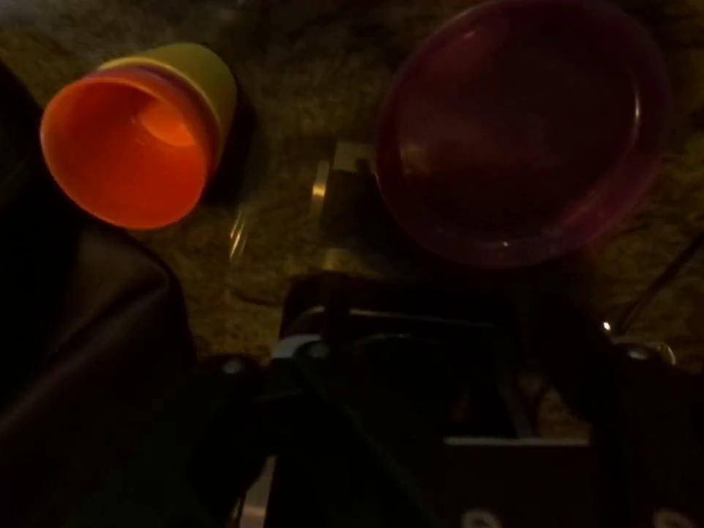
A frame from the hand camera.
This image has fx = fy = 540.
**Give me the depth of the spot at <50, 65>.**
Depth: 35.1 centimeters.

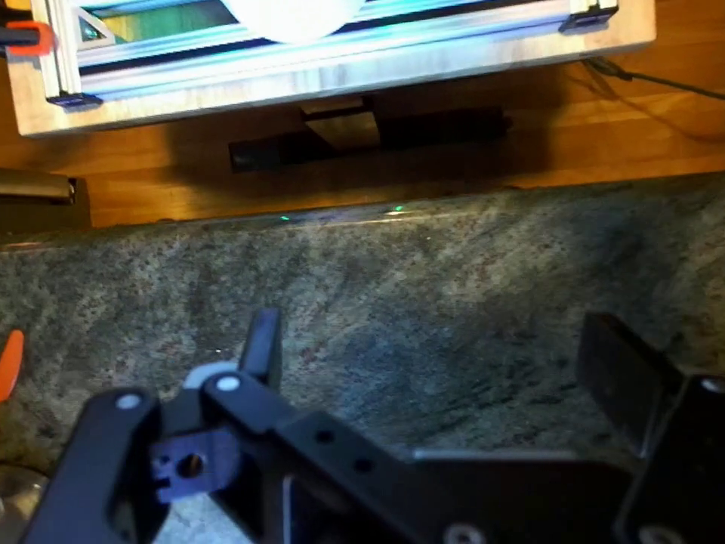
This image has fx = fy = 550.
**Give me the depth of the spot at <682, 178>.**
Depth: 48.1 centimeters.

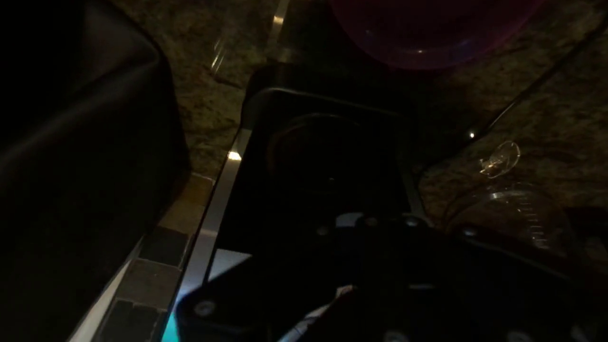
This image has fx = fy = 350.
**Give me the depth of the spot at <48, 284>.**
Depth: 30.3 centimeters.

